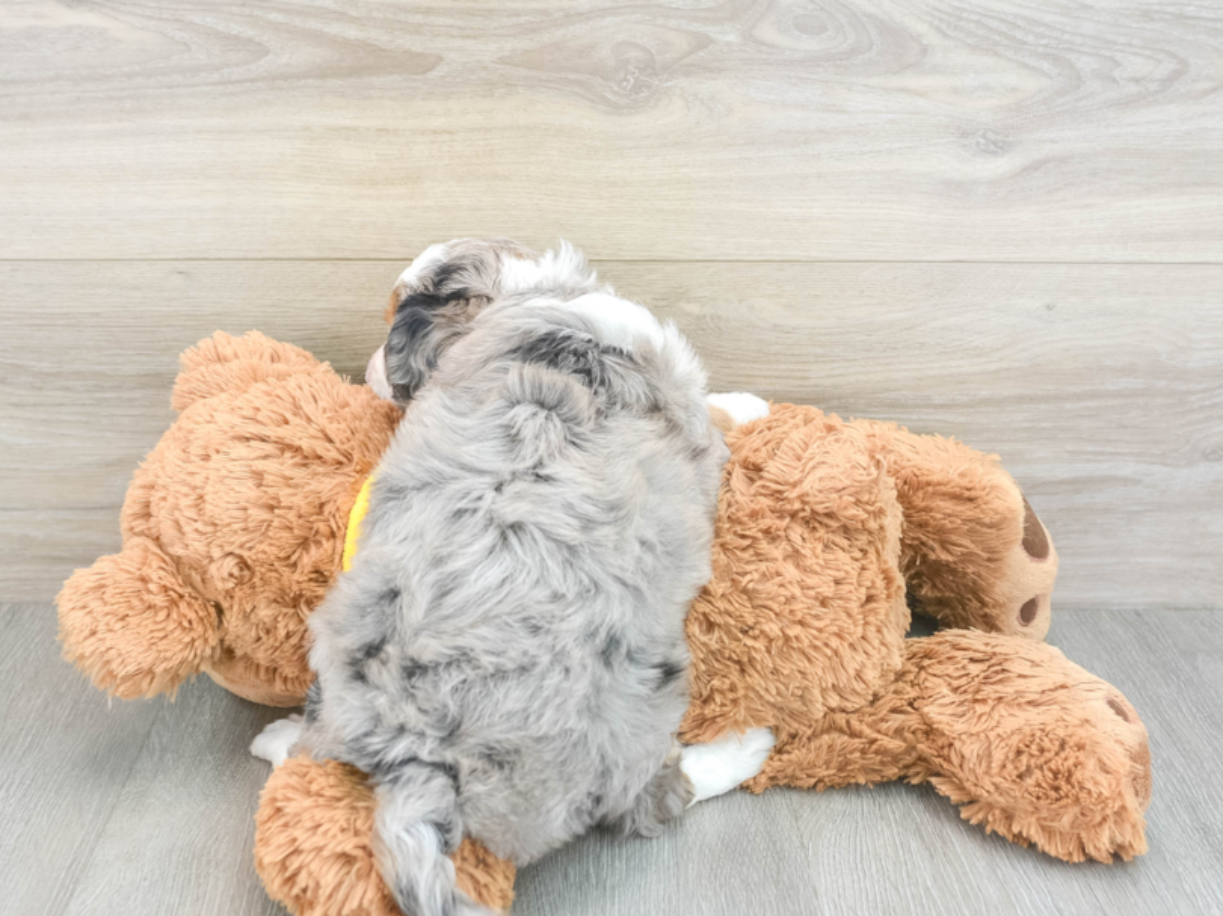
Q: Camera-to-brown teddy bear range, in cm? Reply in plain English.
A: Close to 56.0cm.
Q: I'm curious how wide the brown teddy bear is. Answer in cm. Reply in plain English.
A: The brown teddy bear: about 24.0cm.
